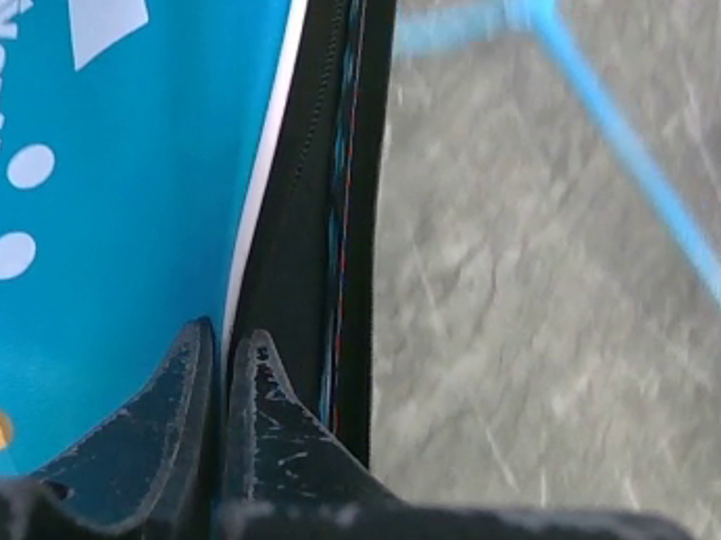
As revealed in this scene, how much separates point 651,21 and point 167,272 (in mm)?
307

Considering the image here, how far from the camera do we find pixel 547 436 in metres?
0.35

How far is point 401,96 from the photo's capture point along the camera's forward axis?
338 mm

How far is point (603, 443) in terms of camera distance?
0.36m

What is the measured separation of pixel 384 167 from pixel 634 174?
120 mm

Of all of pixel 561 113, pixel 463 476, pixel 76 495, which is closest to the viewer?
pixel 76 495

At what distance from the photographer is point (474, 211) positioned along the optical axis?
346mm

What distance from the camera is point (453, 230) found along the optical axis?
0.34m

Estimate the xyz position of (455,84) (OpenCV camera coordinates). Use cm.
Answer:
(3.9, -7.8, 34.8)

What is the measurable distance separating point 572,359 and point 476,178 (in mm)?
87

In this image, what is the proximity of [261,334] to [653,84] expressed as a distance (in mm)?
305

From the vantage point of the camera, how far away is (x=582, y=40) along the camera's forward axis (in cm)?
37.3

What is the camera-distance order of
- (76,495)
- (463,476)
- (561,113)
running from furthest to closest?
1. (561,113)
2. (463,476)
3. (76,495)

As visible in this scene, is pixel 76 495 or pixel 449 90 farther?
pixel 449 90

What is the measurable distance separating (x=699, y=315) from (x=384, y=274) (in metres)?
0.15

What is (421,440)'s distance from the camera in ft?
1.08

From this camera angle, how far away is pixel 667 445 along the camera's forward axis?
37.1 cm

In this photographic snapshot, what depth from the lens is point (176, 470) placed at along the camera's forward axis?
8.2 cm

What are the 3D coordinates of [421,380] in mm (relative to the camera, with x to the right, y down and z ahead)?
(24, 44, 331)

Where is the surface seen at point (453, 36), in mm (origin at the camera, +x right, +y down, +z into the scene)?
(39, -99, 349)

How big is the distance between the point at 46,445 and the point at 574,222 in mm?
261

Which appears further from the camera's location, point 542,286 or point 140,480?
point 542,286

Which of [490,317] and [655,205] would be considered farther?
[655,205]
